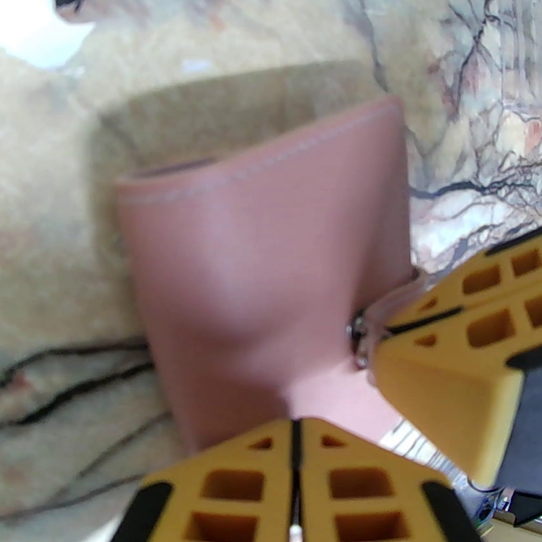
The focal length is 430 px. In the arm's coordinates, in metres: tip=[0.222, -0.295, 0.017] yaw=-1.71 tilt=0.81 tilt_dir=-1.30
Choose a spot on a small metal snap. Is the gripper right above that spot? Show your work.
Small metal snap: pixel (360, 343)
Where the gripper would land: (241, 400)
Gap right in the picture ≈ 0.025 m
Gap up in the picture ≈ 0.013 m
Picture right, in the arm's axes = (cos(yaw), sin(yaw)) = (cos(-1.71), sin(-1.71)) = (-0.139, -0.990)
Picture up, in the arm's axes = (-sin(yaw), cos(yaw)) = (0.990, -0.139)
Move = gap right × picture right + gap up × picture up = 0.025 × (-0.139, -0.990) + 0.013 × (0.990, -0.139) = (0.009, -0.027) m
Target = tip + move = (0.222, -0.295) + (0.009, -0.027) = (0.231, -0.322) m
Distance to move = √(0.009² + (-0.027)²) = 0.028 m
Lined up (within 0.02 m)? 0.028 ≥ 0.02, so no
